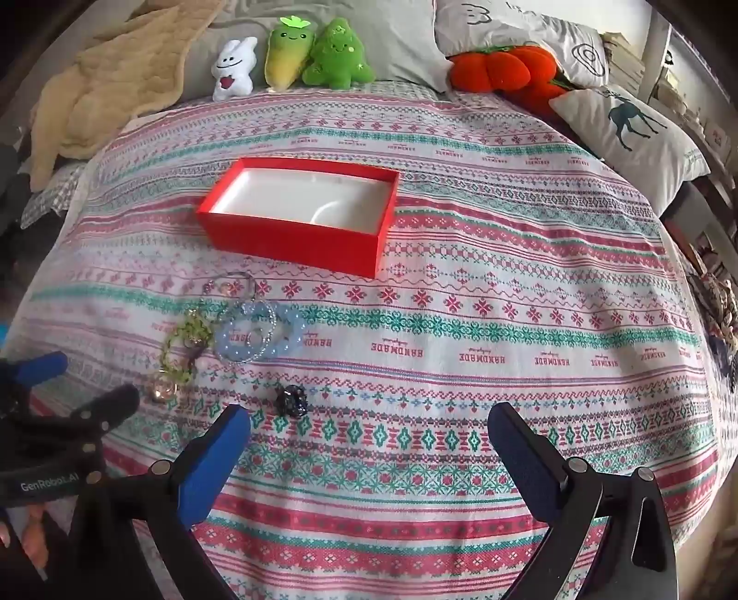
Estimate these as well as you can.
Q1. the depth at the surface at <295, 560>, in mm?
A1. approx. 133mm

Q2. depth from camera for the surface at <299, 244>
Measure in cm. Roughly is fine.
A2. approx. 24cm

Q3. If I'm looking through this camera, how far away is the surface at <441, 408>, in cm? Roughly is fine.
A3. approx. 21cm

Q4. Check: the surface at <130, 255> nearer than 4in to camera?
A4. no

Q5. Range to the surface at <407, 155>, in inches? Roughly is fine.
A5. approx. 14in

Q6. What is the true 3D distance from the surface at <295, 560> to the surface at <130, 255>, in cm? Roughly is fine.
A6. approx. 36cm

